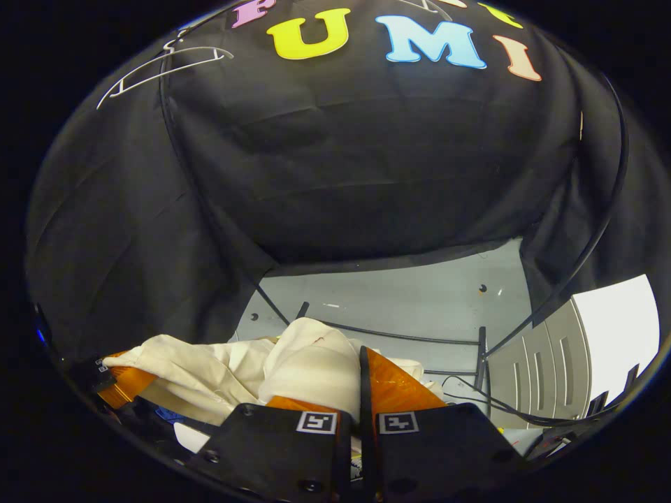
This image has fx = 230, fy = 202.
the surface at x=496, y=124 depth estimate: 56.1 cm
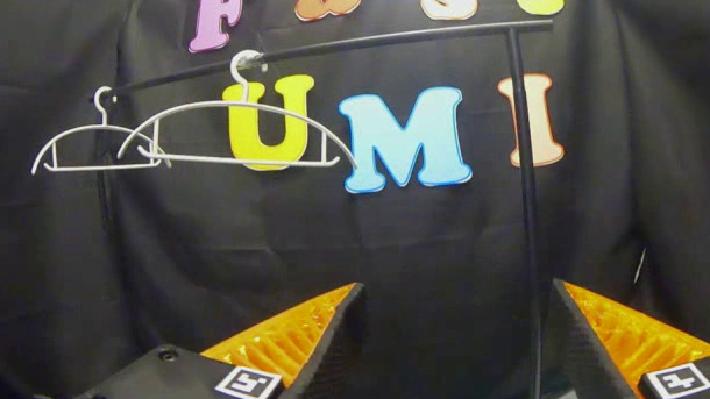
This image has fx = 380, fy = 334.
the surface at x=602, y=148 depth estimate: 90.5 cm
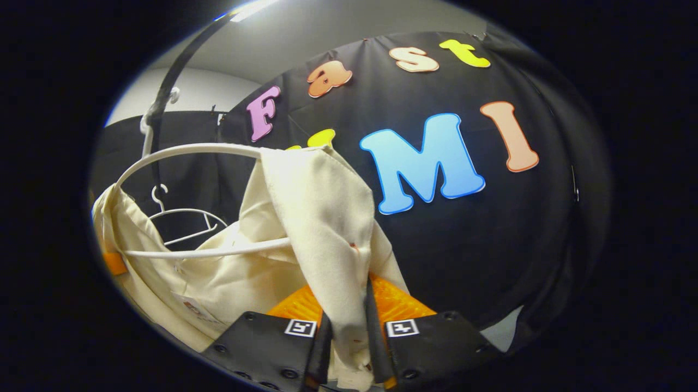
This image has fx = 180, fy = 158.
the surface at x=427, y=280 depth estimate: 55.9 cm
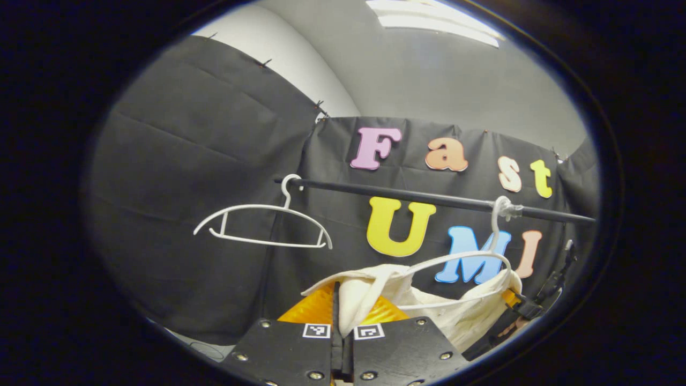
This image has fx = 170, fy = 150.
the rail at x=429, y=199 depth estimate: 27.4 cm
